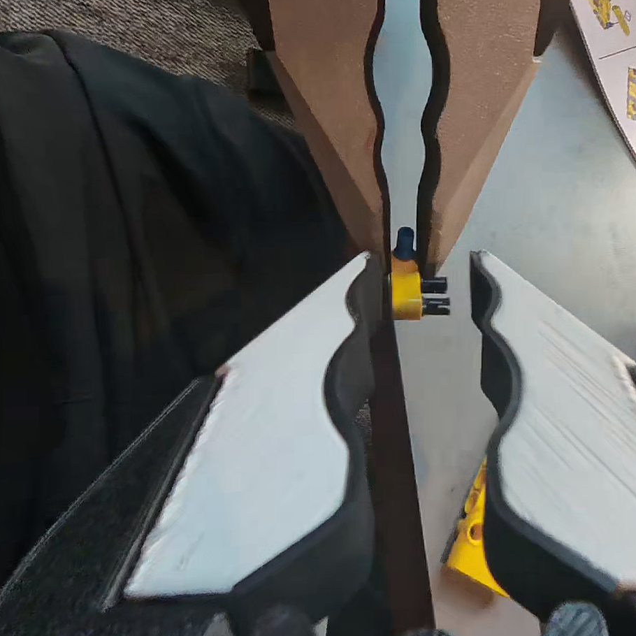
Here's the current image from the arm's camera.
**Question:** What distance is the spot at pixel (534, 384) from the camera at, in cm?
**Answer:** 8.7 cm.

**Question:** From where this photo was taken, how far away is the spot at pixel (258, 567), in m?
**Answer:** 0.067 m.

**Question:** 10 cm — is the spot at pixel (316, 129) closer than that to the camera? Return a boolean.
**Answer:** False

